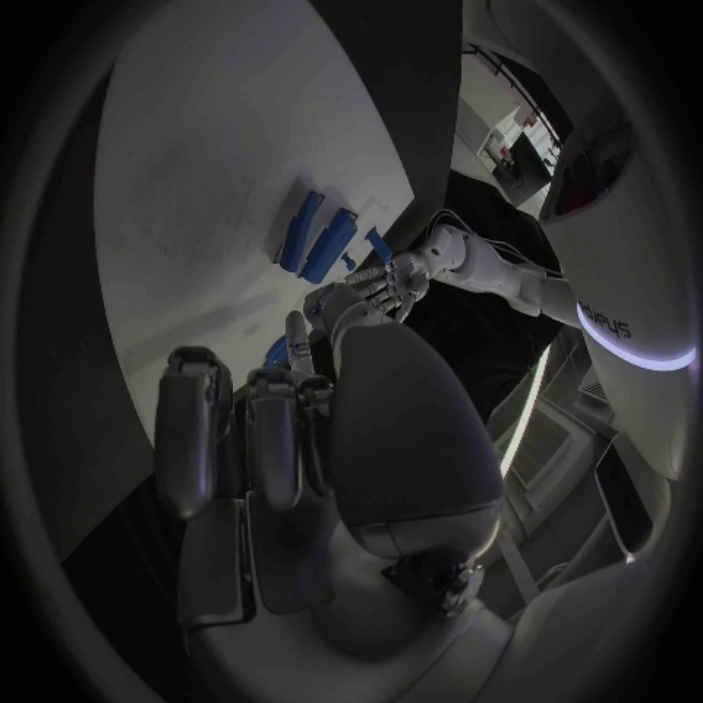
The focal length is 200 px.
### What's farther from the viewpoint: the block seen at (x=303, y=229) or point (x=507, y=337)?
Point (x=507, y=337)

### Give me the depth of point (x=479, y=328). Answer in centimeters. Round it.
~116 centimetres

### what is distance between point (x=271, y=243) and the block seen at (x=303, y=229)
Answer in centimeters. Round it.
~3 centimetres

### What is the direct line distance between point (x=479, y=331) and point (x=221, y=245) in centimeters? Round it.
~143 centimetres

### Tell me the distance from the camera to point (x=277, y=289). Answer in centimeters. Round it.
~22 centimetres

### Of the two, point (x=271, y=243) and point (x=221, y=245), which is closest to the camera?
Point (x=221, y=245)

### I want to know how far point (x=280, y=339) is from the camera. Answer in centimeters. Round it.
~35 centimetres

